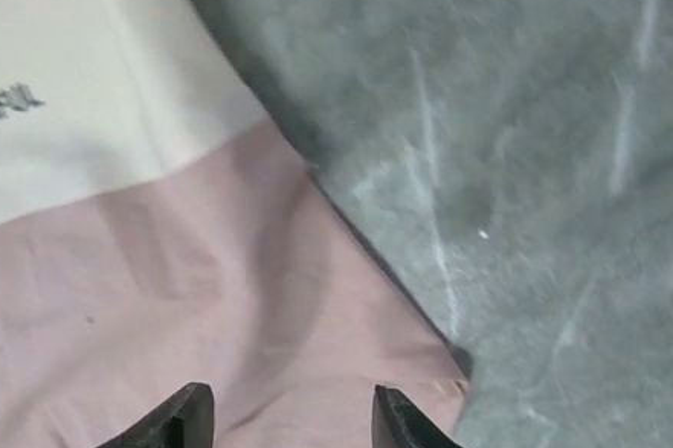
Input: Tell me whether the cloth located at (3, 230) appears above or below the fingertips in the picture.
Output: above
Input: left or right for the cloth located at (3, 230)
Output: left
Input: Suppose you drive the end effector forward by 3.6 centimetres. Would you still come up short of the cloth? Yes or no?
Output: yes
